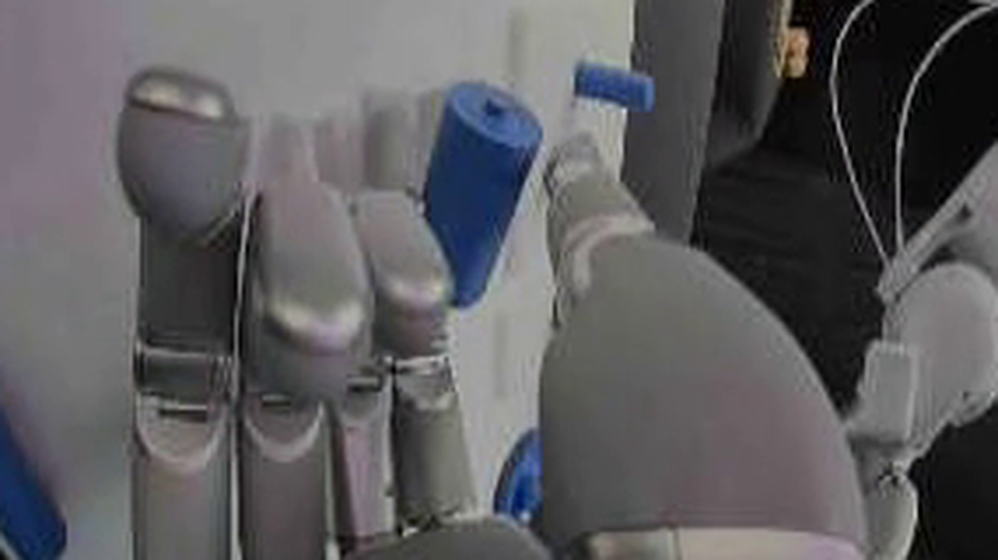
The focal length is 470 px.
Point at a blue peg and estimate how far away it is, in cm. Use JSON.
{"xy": [474, 187], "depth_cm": 15.7}
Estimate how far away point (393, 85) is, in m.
0.16
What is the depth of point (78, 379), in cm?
9.4
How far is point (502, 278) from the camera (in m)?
0.24
